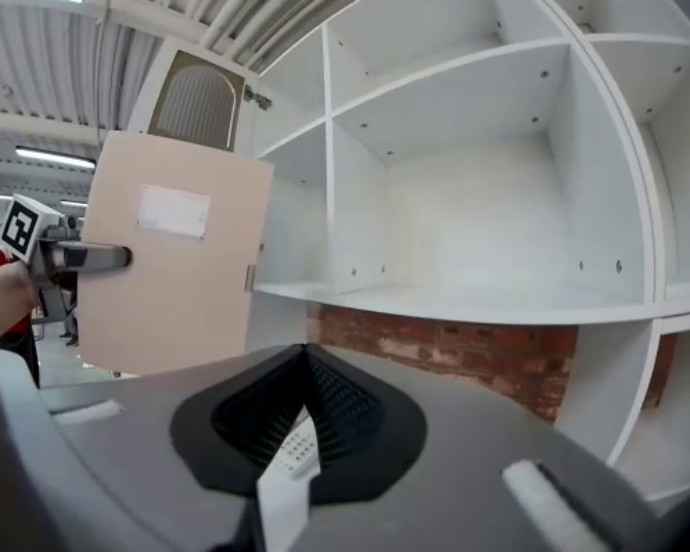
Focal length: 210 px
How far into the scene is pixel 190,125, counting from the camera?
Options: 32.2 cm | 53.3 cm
32.2 cm
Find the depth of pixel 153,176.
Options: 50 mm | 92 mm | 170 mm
170 mm
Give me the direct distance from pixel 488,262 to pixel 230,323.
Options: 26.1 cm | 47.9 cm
47.9 cm
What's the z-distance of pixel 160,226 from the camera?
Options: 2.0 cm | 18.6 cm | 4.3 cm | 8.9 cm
18.6 cm
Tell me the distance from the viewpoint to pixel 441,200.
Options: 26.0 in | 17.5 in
17.5 in
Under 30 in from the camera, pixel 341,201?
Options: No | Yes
Yes
